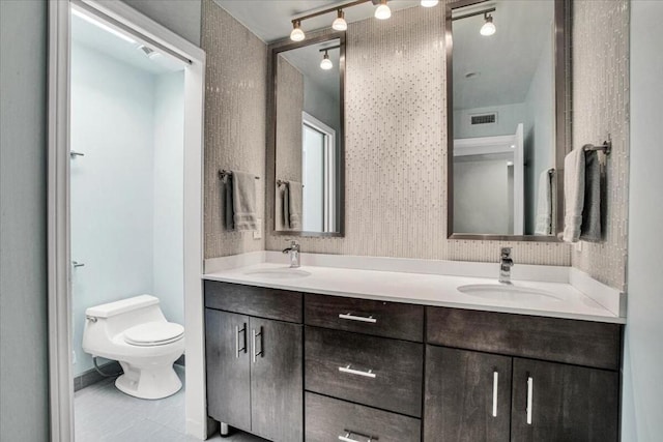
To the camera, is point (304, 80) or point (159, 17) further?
point (304, 80)

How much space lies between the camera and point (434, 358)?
1316 mm

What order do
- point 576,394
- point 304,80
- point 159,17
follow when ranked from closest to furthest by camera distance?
point 576,394
point 159,17
point 304,80

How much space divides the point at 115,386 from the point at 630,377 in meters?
2.87

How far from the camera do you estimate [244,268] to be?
6.91 ft

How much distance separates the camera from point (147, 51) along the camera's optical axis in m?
2.32

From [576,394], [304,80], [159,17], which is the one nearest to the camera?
[576,394]

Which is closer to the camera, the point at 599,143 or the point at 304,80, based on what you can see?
the point at 599,143

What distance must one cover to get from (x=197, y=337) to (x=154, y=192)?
146 cm

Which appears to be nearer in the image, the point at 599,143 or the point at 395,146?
the point at 599,143

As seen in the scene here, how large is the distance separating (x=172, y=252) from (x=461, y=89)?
7.81ft

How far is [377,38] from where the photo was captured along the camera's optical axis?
2.07 m

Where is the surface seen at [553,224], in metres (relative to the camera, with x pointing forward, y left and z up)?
(1.66, -1.10, -0.02)

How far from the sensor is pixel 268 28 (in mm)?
2193

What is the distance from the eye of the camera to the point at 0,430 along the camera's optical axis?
1123 millimetres

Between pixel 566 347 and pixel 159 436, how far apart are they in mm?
2037

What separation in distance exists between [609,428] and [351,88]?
201 centimetres

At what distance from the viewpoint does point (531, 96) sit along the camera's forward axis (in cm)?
173

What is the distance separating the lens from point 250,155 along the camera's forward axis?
222 centimetres

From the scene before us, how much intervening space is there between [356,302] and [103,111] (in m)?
2.33

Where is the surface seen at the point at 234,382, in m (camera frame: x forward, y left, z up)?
(1.76, 0.51, -0.85)

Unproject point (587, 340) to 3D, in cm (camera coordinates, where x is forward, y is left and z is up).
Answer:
(112, -86, -40)

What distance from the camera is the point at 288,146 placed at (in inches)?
90.7
